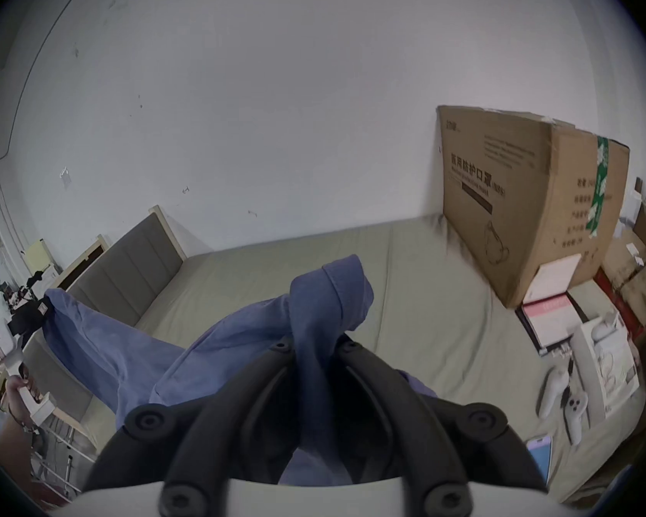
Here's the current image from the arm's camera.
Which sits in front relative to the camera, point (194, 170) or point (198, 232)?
Point (194, 170)
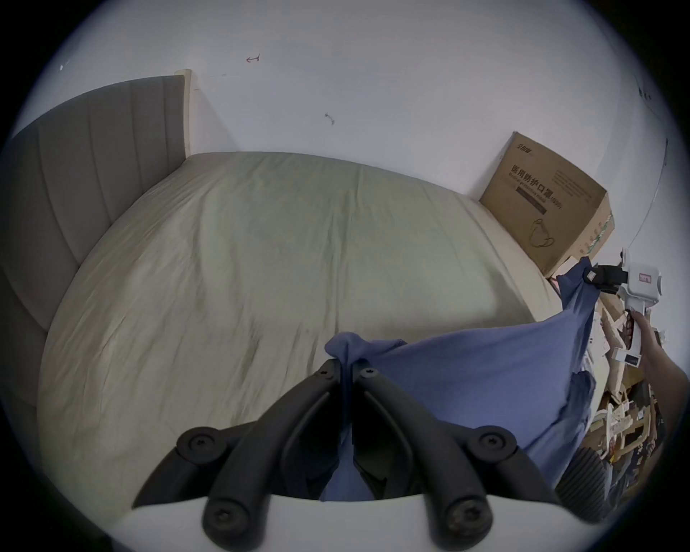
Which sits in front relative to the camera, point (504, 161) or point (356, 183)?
Point (356, 183)
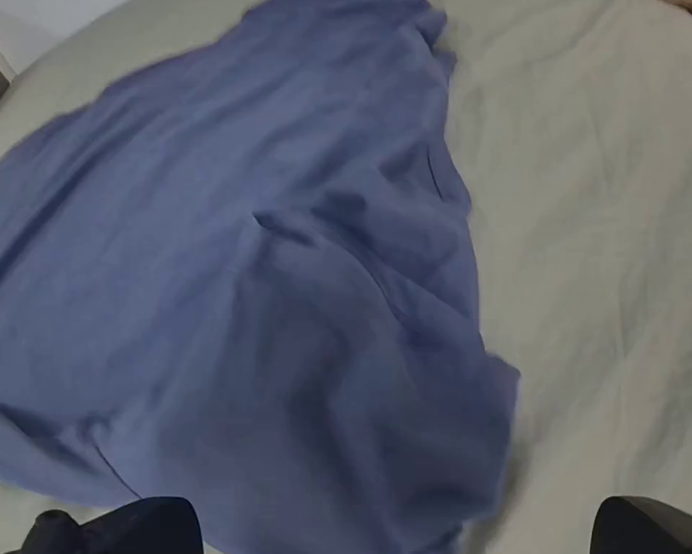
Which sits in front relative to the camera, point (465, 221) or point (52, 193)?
Point (465, 221)
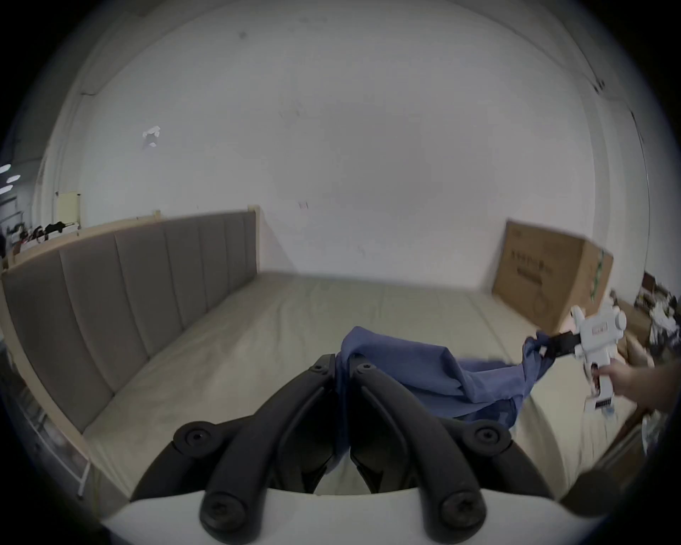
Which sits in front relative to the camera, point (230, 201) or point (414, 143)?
Point (414, 143)
